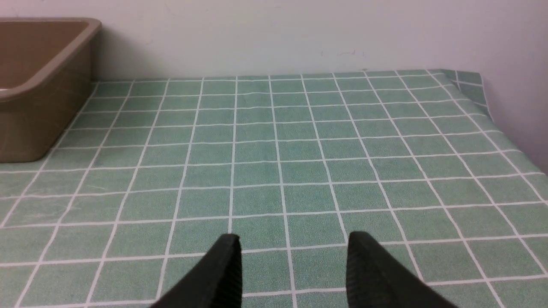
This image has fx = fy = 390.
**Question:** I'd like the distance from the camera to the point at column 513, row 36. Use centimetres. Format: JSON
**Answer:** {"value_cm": 57.7}

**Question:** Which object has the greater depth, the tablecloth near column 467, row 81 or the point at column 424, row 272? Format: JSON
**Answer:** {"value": "tablecloth near column 467, row 81"}

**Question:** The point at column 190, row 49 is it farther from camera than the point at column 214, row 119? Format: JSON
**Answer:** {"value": true}

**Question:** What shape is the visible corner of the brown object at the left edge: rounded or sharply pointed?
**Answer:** The visible corner of the brown object is rounded.

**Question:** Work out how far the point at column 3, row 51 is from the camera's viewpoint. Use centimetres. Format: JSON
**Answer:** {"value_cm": 49.8}

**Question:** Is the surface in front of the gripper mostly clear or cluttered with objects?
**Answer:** The surface is mostly clear.

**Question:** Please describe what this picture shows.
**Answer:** The picture shows a green surface with a white grid pattern, a brown object with a raised rim at the upper left, a plain pale wall behind, and two dark gripper fingertips at the bottom edge.

